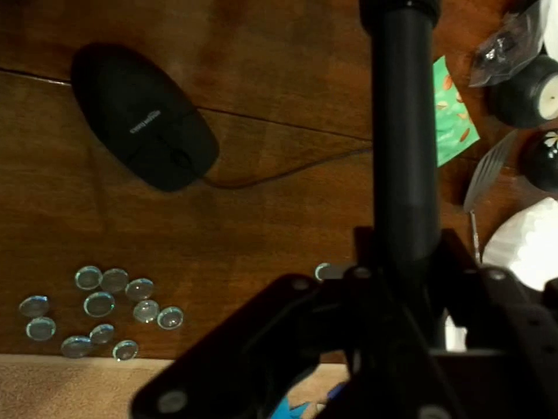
If two balls were rolled at equal speed straight from the camera, one to the black mouse and one to the green packet at x=457, y=135, which object would be hit first, the black mouse or the green packet at x=457, y=135?
=> The black mouse.
A gripper starting at the camera moves straight at a fixed speed. Which of the black mouse or the green packet at x=457, y=135 takes less time to reach?
=> The black mouse.
From the camera's view, which side of the black mouse should you push, left or right, to slide it away from the green packet at x=457, y=135?
=> Right.
If the camera image is displayed rotated a half-turn, which side, right or left, would the black mouse be on relative to the green packet at x=457, y=135?
=> Right.
